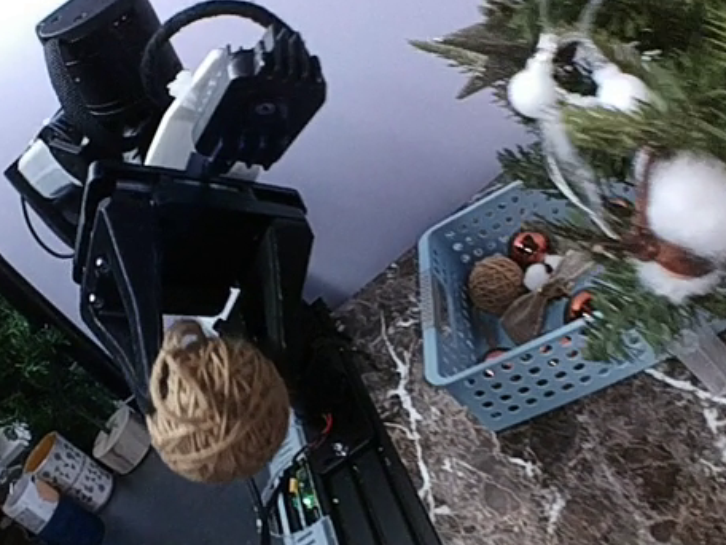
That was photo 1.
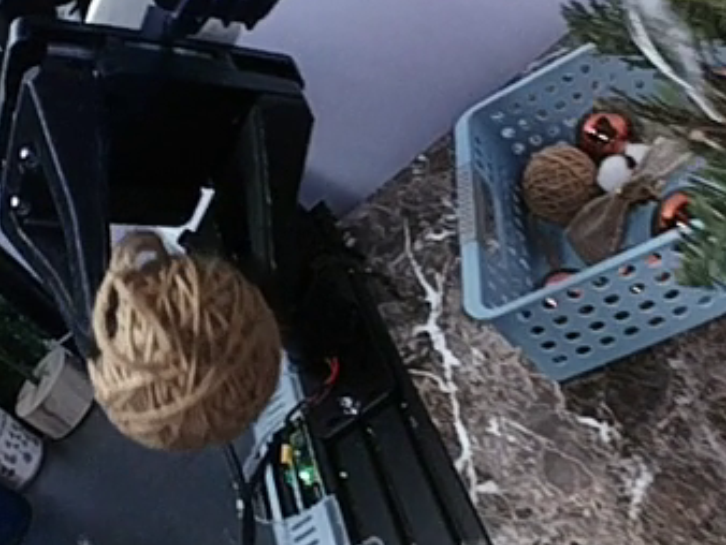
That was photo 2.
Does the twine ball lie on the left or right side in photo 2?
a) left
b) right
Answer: a
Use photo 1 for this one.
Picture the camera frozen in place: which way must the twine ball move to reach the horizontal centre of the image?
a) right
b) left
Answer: a
